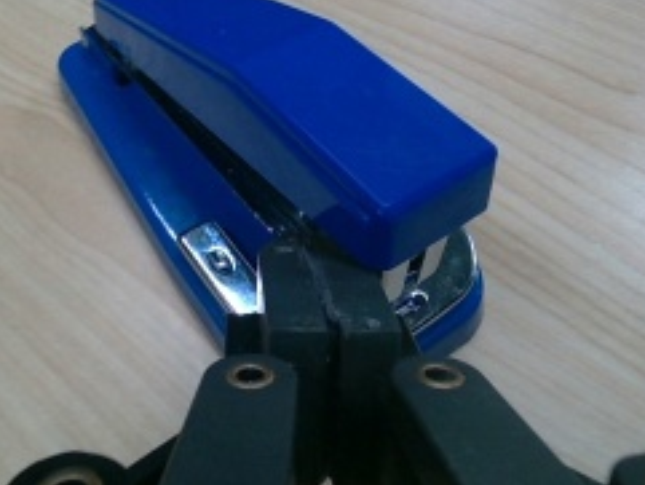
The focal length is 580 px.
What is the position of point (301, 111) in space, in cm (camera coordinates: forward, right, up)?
(9.6, -0.4, 2.1)

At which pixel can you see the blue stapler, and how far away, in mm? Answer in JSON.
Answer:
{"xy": [285, 121], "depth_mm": 95}

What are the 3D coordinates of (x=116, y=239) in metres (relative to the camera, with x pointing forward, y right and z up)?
(0.142, -0.052, 0.001)

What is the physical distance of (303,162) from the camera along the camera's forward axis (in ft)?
0.305

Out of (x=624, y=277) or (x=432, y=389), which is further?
(x=624, y=277)

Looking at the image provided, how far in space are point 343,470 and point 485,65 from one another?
0.144m

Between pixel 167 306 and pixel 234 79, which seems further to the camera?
pixel 167 306

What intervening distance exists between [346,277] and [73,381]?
0.227 ft

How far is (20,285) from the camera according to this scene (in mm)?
133

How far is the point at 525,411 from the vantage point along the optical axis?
0.123 meters

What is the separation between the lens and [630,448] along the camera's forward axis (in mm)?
119

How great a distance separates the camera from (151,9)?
0.140 m

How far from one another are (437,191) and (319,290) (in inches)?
0.90

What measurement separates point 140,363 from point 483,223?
0.090m

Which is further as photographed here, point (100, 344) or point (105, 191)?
point (105, 191)

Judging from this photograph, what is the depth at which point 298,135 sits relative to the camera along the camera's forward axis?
0.306 ft

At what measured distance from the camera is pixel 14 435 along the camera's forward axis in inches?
4.43

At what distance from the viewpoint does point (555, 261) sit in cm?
14.5
